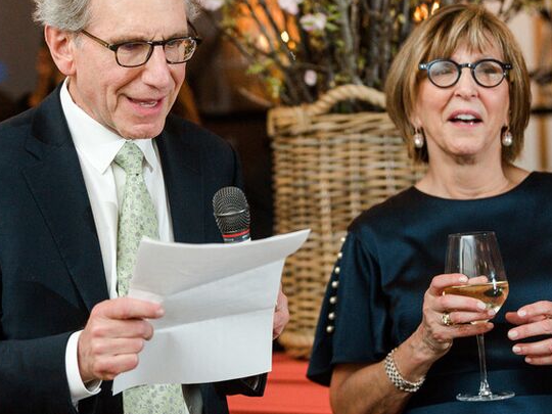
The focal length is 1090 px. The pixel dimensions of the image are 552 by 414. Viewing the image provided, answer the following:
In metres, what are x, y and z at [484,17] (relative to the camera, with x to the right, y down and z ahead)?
(0.43, -0.39, 2.26)

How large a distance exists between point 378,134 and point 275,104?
20.1 inches

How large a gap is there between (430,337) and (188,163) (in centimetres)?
55

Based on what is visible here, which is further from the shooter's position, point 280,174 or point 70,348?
point 280,174

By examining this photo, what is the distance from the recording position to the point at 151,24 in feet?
5.29

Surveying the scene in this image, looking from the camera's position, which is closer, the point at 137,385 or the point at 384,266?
the point at 137,385

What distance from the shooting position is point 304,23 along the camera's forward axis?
9.25 ft

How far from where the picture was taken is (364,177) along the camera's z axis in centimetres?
284

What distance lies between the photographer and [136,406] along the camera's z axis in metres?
1.67

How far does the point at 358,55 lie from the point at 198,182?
1.23 metres

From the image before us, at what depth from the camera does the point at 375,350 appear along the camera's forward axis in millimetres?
2227

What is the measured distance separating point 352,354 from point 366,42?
1073 mm

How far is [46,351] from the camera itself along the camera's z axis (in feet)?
4.88

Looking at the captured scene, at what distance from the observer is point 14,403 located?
150cm

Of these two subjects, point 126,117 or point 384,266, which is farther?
point 384,266

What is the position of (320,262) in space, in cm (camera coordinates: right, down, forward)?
(12, 15, 289)

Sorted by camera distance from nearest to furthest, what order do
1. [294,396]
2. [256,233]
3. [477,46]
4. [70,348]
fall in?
[70,348], [477,46], [294,396], [256,233]

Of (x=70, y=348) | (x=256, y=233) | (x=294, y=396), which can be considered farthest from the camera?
(x=256, y=233)

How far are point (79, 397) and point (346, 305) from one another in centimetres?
85

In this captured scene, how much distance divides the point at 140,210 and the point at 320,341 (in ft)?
2.38

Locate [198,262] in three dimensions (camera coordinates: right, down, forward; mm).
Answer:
(-99, 71, 1396)

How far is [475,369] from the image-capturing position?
2.13 metres

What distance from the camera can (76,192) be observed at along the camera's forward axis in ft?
5.43
